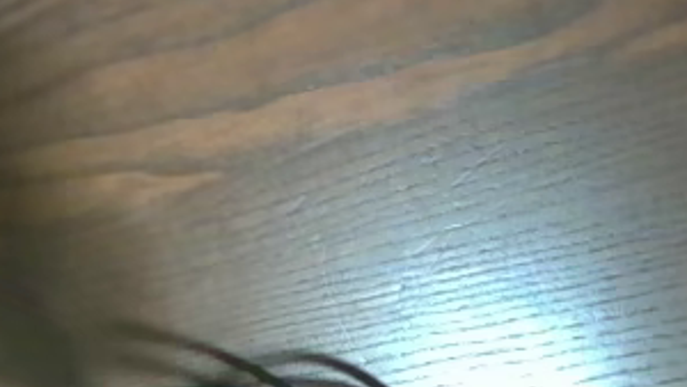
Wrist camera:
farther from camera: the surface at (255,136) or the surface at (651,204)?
the surface at (255,136)

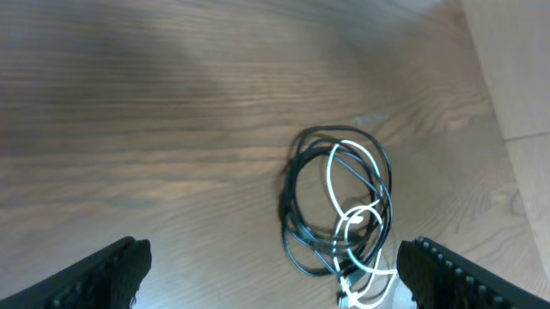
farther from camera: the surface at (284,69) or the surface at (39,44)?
the surface at (284,69)

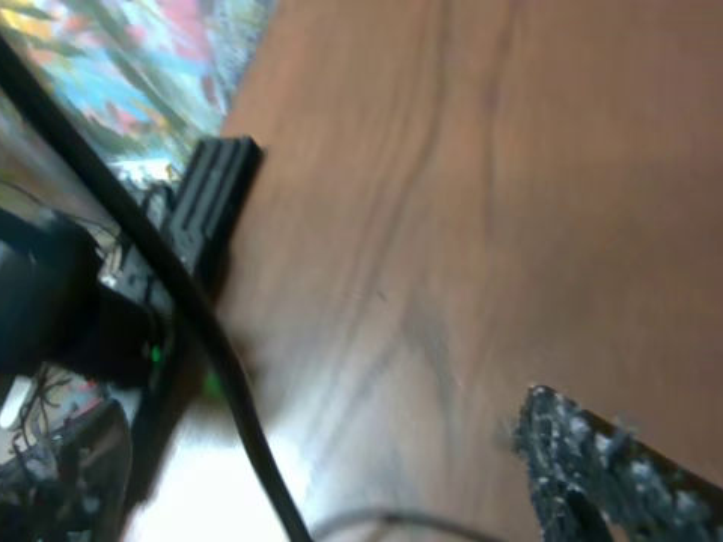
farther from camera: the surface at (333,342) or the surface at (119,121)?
the surface at (119,121)

